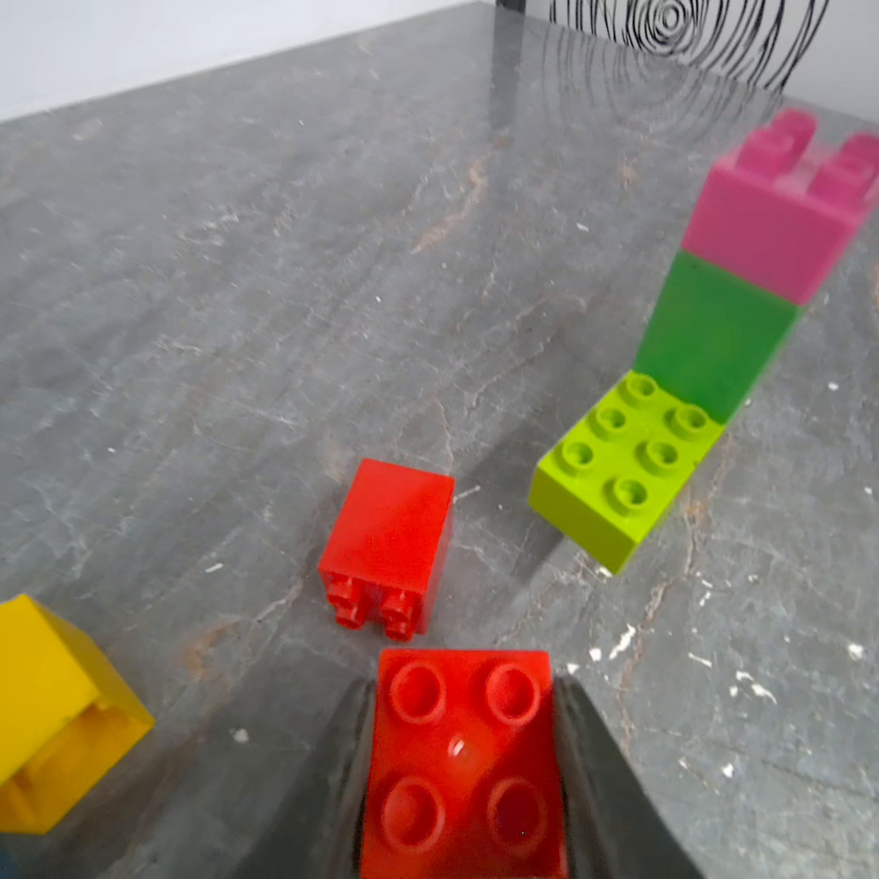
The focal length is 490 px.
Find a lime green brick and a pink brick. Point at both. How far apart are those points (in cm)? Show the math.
Lime green brick: pixel (607, 483), depth ~ 12.9 cm
Pink brick: pixel (787, 199), depth ~ 10.3 cm
Difference across the image ~ 6.5 cm
Depth difference = 12.9 - 10.3 = 2.6 cm
Distance = sqrt(difference across the image**2 + depth difference**2) = sqrt(6.5**2 + 2.6**2) = 7.0 cm
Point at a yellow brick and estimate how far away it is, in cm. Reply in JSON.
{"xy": [16, 712], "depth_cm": 11.5}
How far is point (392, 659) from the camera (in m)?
0.091
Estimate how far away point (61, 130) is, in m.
0.362
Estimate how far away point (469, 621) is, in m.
0.164
